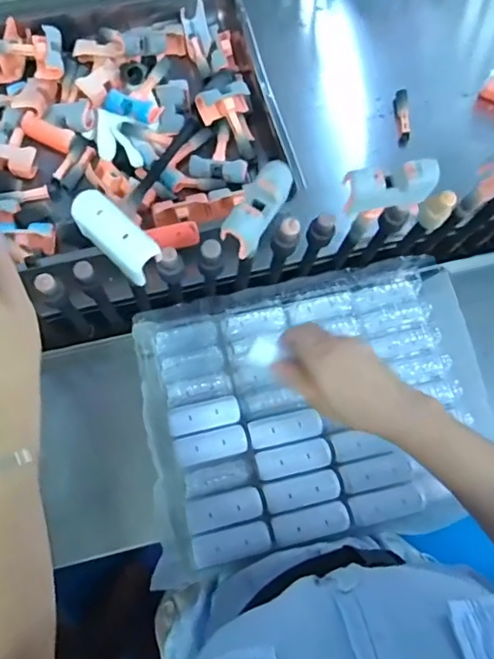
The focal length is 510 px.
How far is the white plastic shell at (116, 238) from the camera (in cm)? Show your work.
Edges: (70, 207), (146, 282)
Actual span ~ 8.3 cm
Span in the image = sqrt((146 - 70)**2 + (282 - 207)**2) = 107 px
Distance from the camera = focal length * actual span / span in the image = 510 * 8.3 / 107 = 39.6 cm
